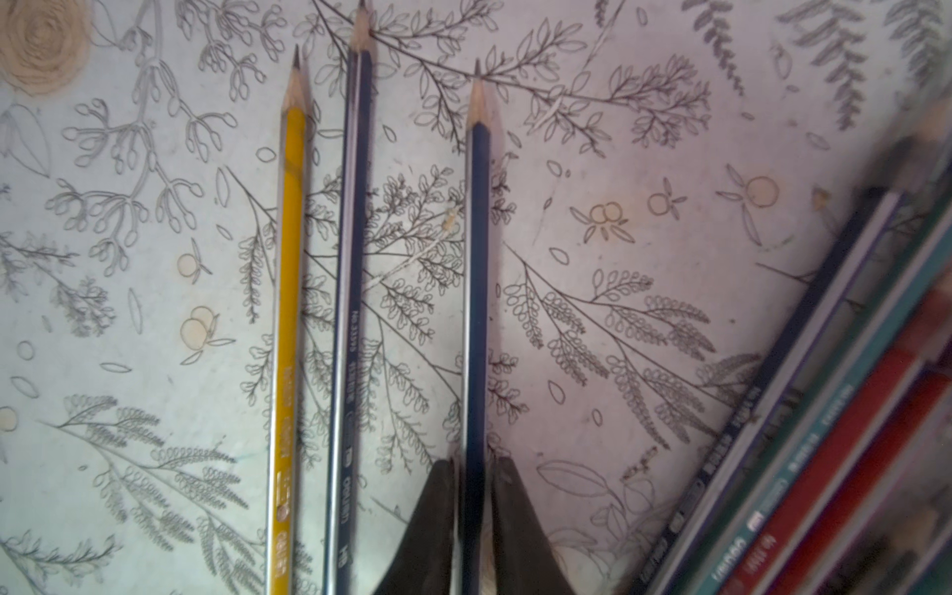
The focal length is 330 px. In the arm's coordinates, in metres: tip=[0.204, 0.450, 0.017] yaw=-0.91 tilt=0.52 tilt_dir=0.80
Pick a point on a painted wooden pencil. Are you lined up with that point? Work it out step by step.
Painted wooden pencil: at (338, 534)
Where the gripper would land: (472, 483)
Error right in the image: about -0.039 m
Error up in the image: about -0.016 m
Image right, in the arm's axes = (cos(yaw), sin(yaw)) = (cos(-0.91), sin(-0.91)) = (0.614, -0.790)
Image up, in the arm's axes = (-sin(yaw), cos(yaw)) = (0.790, 0.614)
Move = error right * image right + error up * image up = -0.039 * (0.614, -0.790) + (-0.016) * (0.790, 0.614) = (-0.037, 0.021) m
New position = tip + move = (0.204, 0.450) + (-0.037, 0.021) = (0.167, 0.471) m
Length of the move = sqrt((-0.037)^2 + 0.021^2) = 0.043 m
Lined up (within 0.02 m)? 0.043 >= 0.02, so no
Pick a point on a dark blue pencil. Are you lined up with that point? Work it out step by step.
Dark blue pencil: at (477, 125)
Where the gripper would land: (472, 483)
Error right in the image: about 0.001 m
Error up in the image: about 0.096 m
Image right, in the arm's axes = (cos(yaw), sin(yaw)) = (cos(-0.91), sin(-0.91)) = (0.614, -0.790)
Image up, in the arm's axes = (-sin(yaw), cos(yaw)) = (0.790, 0.614)
Move = error right * image right + error up * image up = 0.001 * (0.614, -0.790) + 0.096 * (0.790, 0.614) = (0.076, 0.058) m
New position = tip + move = (0.204, 0.450) + (0.076, 0.058) = (0.280, 0.508) m
Length of the move = sqrt(0.076^2 + 0.058^2) = 0.096 m
Lined up (within 0.02 m)? 0.096 >= 0.02, so no
